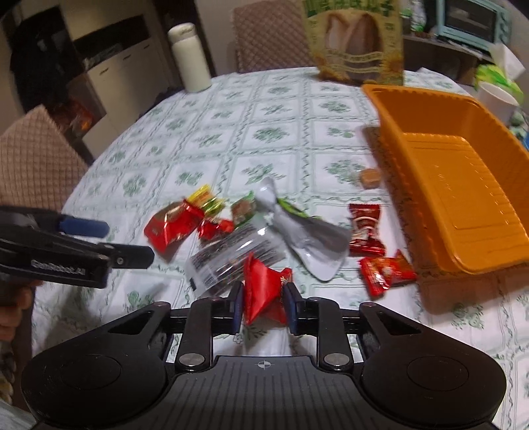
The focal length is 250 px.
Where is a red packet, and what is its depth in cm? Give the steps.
Pixel: (171, 224)
Endpoints: (163, 208), (184, 238)
Apparent size = sqrt((184 - 163)^2 + (238 - 208)^2) = 37 px
Actual size ≈ 3.8 cm
Distance from the camera = focal length * actual size / apparent size = 250 * 3.8 / 37 = 25.7 cm
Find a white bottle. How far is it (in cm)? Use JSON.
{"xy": [188, 51], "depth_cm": 44.7}
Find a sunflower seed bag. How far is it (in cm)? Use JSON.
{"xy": [355, 38], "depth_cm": 32.9}
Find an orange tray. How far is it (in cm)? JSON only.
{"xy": [463, 167], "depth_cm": 24.1}
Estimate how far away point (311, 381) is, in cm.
4.9
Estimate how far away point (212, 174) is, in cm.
30.9
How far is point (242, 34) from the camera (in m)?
0.880
